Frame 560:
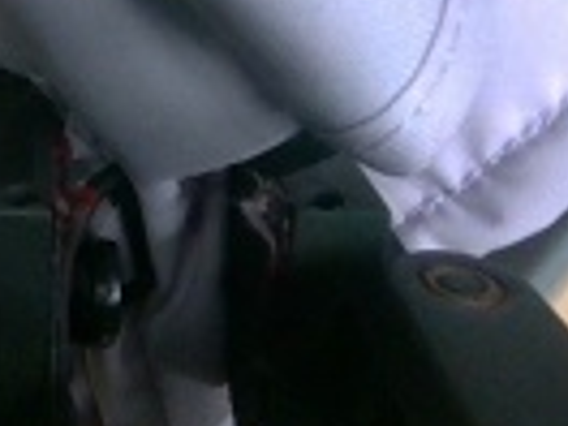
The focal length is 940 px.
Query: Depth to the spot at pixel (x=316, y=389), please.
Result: In camera coordinates, the spot at pixel (x=316, y=389) has a depth of 8.5 centimetres.
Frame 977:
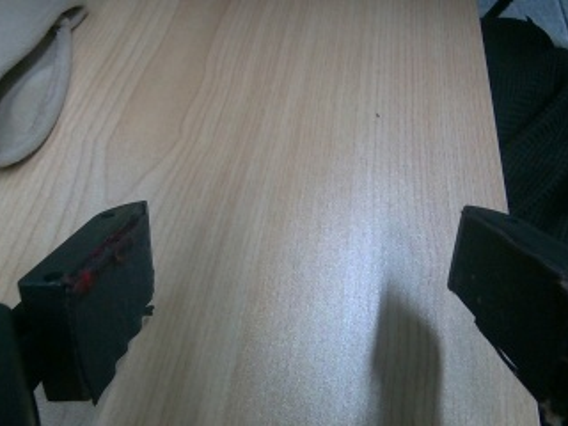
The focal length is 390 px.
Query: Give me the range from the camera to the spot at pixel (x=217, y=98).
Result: The camera is separated from the spot at pixel (x=217, y=98) by 14.5 centimetres.
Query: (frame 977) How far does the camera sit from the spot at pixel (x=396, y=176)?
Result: The camera is separated from the spot at pixel (x=396, y=176) by 13.6 centimetres.
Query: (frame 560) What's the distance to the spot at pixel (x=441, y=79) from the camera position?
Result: The spot at pixel (x=441, y=79) is at a depth of 7.6 centimetres.
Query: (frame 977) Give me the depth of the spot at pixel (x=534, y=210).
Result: The estimated depth of the spot at pixel (x=534, y=210) from the camera is 16.4 centimetres.
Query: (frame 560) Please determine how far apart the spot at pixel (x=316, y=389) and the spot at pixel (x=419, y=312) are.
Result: The vector from the spot at pixel (x=316, y=389) to the spot at pixel (x=419, y=312) has a length of 1.6 centimetres.
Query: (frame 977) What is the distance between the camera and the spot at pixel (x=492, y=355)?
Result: The camera's distance to the spot at pixel (x=492, y=355) comes out to 10.8 centimetres.
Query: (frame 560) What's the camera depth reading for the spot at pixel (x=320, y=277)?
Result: The estimated depth of the spot at pixel (x=320, y=277) from the camera is 8.0 centimetres.
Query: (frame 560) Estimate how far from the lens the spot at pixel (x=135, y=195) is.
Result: The distance from the camera to the spot at pixel (x=135, y=195) is 8.5 centimetres.
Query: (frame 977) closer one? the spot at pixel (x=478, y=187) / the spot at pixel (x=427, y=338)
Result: Looking at the spot at pixel (x=478, y=187) and the spot at pixel (x=427, y=338), the camera sits closer to the spot at pixel (x=427, y=338).
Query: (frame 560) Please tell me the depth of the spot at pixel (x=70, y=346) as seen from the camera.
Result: Relative to the camera, the spot at pixel (x=70, y=346) sits at a depth of 8.5 centimetres.
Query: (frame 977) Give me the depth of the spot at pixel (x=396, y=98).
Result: The camera's distance to the spot at pixel (x=396, y=98) comes out to 15.6 centimetres.
